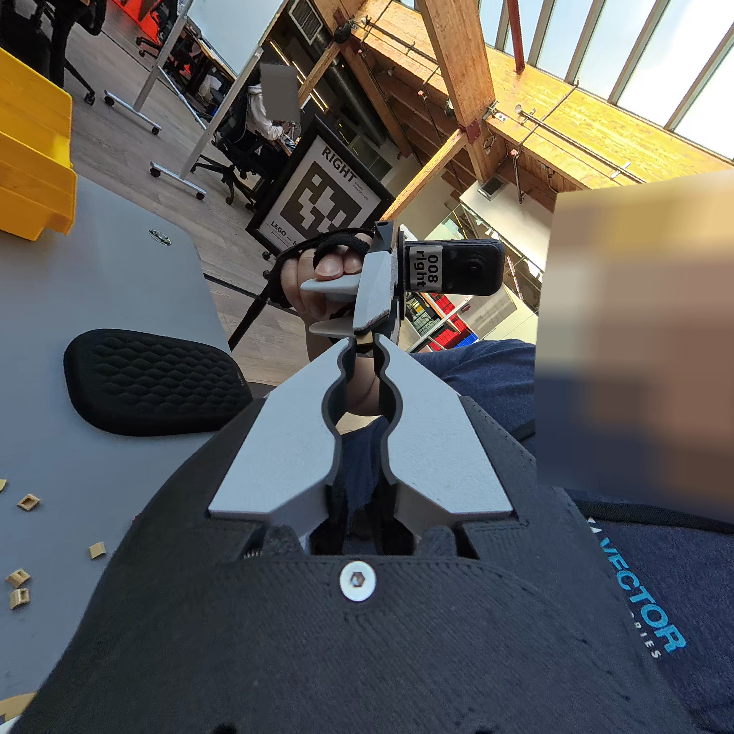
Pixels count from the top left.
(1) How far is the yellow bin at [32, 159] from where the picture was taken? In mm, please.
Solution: The camera sees the yellow bin at [32, 159] at a depth of 284 mm.
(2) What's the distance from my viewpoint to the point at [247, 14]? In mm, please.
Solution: The point at [247, 14] is at a depth of 2109 mm.
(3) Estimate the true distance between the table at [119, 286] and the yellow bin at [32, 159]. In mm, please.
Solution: The actual distance between the table at [119, 286] and the yellow bin at [32, 159] is close to 139 mm.
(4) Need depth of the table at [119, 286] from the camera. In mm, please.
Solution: The table at [119, 286] appears at a camera distance of 390 mm.
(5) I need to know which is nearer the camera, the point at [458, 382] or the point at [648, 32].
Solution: The nearer to the camera, of the point at [458, 382] and the point at [648, 32], is the point at [458, 382].
